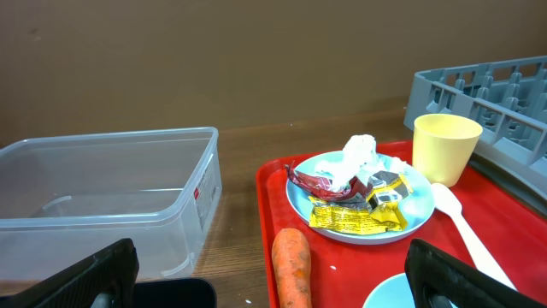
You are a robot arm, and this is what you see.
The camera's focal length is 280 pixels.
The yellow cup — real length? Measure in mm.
95

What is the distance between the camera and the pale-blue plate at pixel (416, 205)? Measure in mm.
329

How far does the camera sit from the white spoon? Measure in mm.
327

